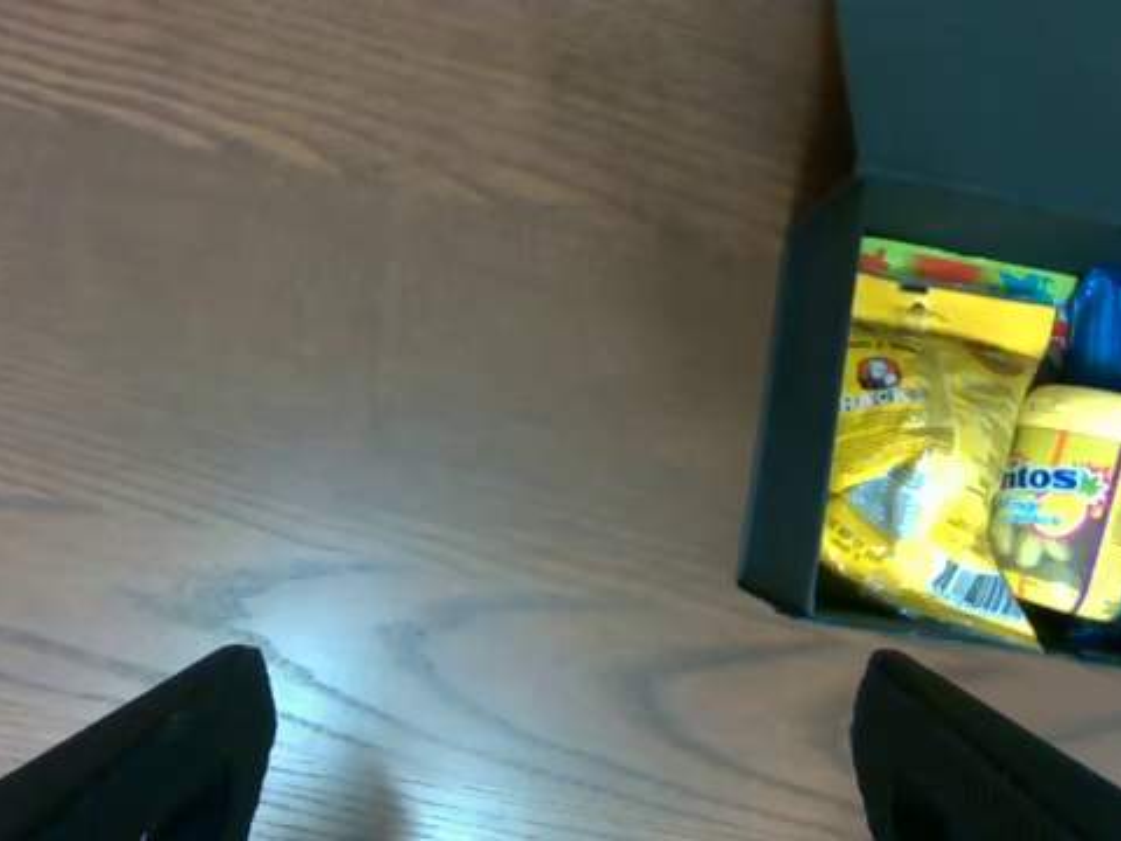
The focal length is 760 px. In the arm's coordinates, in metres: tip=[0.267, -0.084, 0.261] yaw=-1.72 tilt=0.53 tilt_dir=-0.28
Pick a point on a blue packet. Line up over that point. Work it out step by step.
Blue packet: at (1112, 316)
Where the gripper would land: (507, 531)
Error right in the image ≈ 0.280 m
Error up in the image ≈ 0.105 m
Image right, in the arm's axes = (cos(yaw), sin(yaw)) = (cos(-1.72), sin(-1.72)) = (-0.149, -0.989)
Image up, in the arm's axes = (-sin(yaw), cos(yaw)) = (0.989, -0.149)
Move = error right × image right + error up × image up = 0.280 × (-0.149, -0.989) + 0.105 × (0.989, -0.149) = (0.062, -0.293) m
New position = tip + move = (0.267, -0.084) + (0.062, -0.293) = (0.329, -0.377) m
Length of the move = √(0.062² + (-0.293)²) = 0.299 m
Lined up already (within 0.02 m)? 0.299 ≥ 0.02, so no
